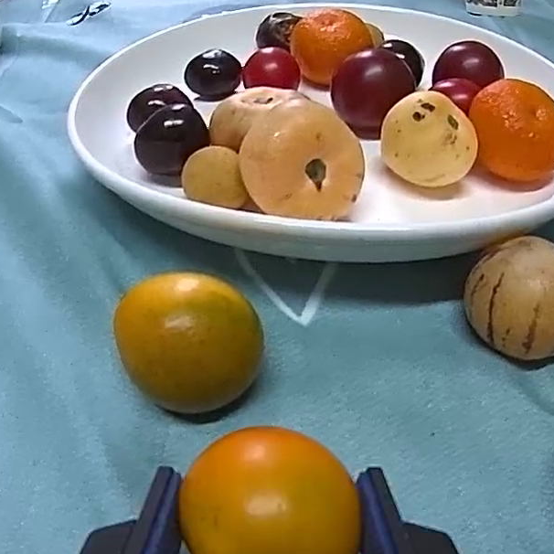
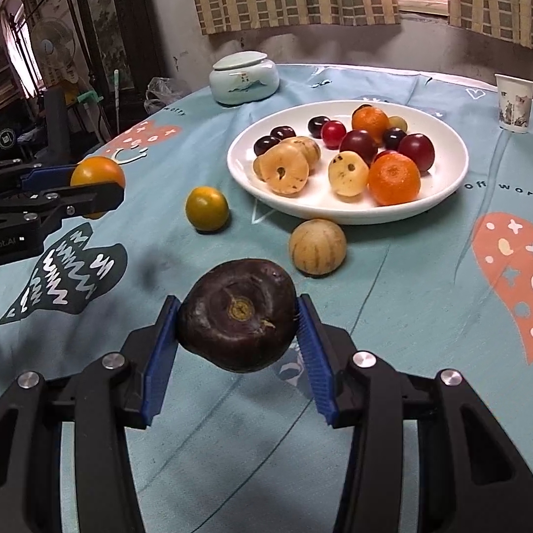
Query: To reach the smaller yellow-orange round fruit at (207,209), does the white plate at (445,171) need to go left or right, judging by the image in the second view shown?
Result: left
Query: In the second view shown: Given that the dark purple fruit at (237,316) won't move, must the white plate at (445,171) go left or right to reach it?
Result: left
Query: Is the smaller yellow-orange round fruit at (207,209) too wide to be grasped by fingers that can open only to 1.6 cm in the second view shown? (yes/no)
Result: yes
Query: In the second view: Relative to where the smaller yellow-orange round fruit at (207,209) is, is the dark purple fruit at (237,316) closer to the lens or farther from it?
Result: closer
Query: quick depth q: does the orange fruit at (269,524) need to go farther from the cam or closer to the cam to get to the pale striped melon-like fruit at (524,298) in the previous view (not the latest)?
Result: farther
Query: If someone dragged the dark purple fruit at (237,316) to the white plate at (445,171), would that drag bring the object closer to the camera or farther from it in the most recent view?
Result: farther
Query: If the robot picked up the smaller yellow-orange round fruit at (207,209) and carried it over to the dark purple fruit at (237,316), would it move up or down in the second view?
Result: down
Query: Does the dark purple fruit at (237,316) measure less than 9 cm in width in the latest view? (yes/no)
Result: yes
